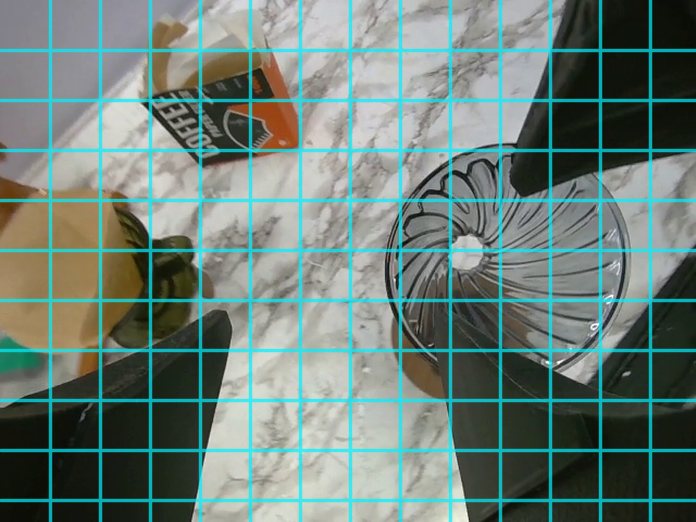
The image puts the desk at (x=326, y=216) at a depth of 51.4 cm.
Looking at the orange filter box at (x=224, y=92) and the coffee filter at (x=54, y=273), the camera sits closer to the coffee filter.
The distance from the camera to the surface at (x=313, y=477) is 44.2 cm.
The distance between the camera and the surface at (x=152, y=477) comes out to 9.1 cm.
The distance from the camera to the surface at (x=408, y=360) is 31.7 cm.
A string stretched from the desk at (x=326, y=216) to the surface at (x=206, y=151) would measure 17.2 cm.
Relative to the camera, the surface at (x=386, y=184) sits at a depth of 51.4 cm.
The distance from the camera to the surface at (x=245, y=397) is 47.4 cm.
